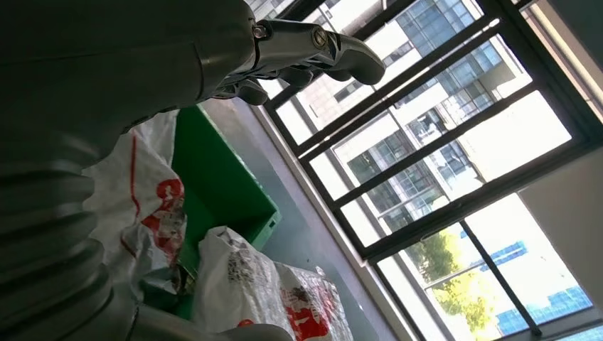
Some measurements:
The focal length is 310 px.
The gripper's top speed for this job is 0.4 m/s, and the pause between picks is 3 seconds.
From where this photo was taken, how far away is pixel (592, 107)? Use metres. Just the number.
2.12
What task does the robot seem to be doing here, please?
It seems to be handling white bags with red printing in or around a green bin.
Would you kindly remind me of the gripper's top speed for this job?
The gripper's top speed is 0.4 m/s.
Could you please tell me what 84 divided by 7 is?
84 divided by 7 is 12.
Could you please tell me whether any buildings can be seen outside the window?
Yes, there are buildings outside.
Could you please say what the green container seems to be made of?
Probably plastic.
